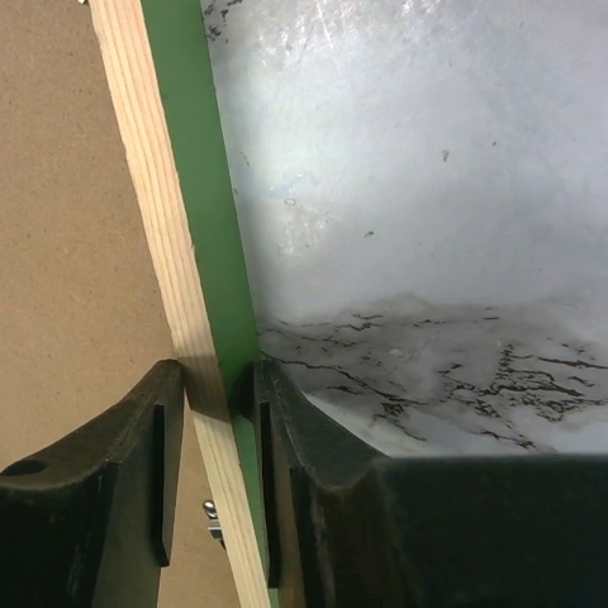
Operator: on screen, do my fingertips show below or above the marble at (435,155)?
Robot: below
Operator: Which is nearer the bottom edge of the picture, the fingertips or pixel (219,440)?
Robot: pixel (219,440)
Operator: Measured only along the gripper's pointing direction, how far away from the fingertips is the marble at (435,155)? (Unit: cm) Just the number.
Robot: 0.7
